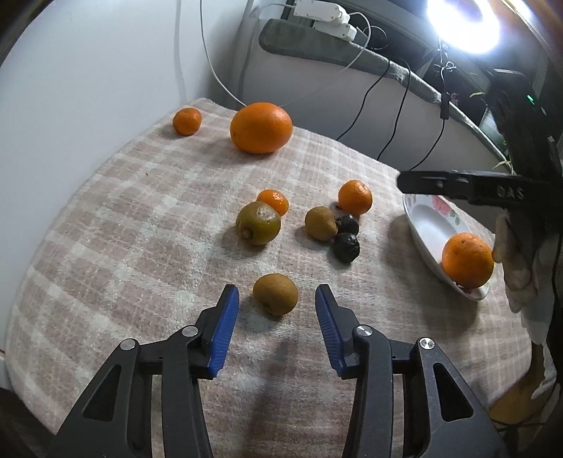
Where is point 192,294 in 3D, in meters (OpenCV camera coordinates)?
(-0.053, 0.038, 0.125)

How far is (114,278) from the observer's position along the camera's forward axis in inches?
4.38

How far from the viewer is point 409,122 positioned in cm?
38.5

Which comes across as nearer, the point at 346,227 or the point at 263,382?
the point at 263,382

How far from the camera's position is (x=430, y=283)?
0.19 m

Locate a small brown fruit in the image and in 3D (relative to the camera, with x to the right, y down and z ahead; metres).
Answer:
[275, 293], at (-0.001, 0.034, 0.121)

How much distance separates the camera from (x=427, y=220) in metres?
0.25

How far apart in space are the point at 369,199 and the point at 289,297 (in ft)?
0.46

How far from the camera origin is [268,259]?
158 millimetres

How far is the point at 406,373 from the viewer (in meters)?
0.06

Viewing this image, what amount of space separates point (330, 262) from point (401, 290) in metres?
0.08

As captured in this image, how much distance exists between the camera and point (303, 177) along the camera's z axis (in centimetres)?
24.1

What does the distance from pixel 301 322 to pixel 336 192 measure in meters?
0.16

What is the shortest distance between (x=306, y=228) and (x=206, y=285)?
9.6 centimetres

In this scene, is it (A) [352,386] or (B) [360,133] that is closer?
(A) [352,386]

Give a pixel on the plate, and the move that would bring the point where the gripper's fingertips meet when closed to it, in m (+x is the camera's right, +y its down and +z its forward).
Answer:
[428,231], offset (0.205, -0.039, 0.112)

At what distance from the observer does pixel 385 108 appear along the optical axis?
38.0cm

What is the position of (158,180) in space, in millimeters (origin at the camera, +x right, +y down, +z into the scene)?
(-113, -50, 178)

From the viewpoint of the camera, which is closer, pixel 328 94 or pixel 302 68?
pixel 302 68
